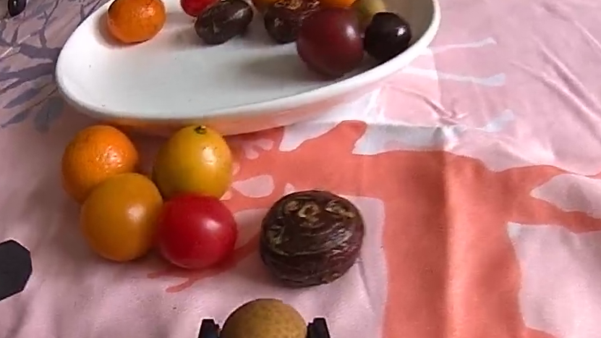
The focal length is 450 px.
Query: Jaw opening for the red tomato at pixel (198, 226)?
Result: 1.3 inches
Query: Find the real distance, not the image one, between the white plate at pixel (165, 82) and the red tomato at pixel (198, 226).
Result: 5.6 inches
